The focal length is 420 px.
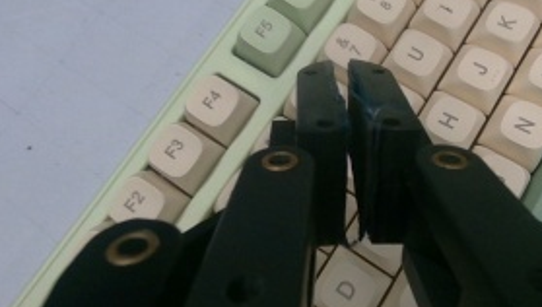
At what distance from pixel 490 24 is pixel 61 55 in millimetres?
188

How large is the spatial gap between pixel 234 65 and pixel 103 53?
0.088 meters

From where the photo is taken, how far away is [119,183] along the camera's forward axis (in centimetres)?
13.4

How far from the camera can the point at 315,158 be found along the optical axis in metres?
0.083

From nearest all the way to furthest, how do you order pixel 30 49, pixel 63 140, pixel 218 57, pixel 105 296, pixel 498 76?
pixel 105 296
pixel 498 76
pixel 218 57
pixel 63 140
pixel 30 49

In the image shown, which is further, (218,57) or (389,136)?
(218,57)

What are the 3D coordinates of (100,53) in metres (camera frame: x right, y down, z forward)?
(-0.079, -0.047, 0.202)

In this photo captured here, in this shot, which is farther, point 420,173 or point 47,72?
point 47,72

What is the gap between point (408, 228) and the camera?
0.084 metres

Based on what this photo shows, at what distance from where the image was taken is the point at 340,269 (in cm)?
11.7

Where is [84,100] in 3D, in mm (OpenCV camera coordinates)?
(-83, -24, 197)

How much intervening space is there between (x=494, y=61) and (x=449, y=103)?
0.020 m

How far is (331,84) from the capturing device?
10.0 centimetres

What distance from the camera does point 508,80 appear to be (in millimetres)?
122

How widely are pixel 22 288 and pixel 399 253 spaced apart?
0.148m

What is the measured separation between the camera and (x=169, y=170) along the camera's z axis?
13.1cm

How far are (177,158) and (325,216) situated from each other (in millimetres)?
61

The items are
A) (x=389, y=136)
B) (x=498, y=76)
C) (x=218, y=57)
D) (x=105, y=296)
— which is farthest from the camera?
(x=218, y=57)

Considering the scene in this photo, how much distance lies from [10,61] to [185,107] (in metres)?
0.133

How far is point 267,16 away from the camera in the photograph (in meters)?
0.135

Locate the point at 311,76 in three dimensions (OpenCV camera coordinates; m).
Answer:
(0.010, -0.019, 0.105)

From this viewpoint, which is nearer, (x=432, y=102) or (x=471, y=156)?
(x=471, y=156)

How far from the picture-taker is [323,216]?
0.086 m
